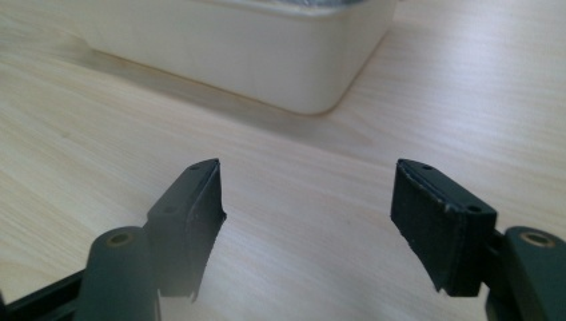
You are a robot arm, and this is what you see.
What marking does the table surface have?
It has a light wood-grain pattern of fine streaks.

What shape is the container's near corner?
The container's near corner is rounded.

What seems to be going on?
An open gripper approaching a container

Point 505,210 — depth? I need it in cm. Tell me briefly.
From the lens, point 505,210 is about 15.3cm away.

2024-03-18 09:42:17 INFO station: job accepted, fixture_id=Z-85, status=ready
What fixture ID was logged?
Z-85

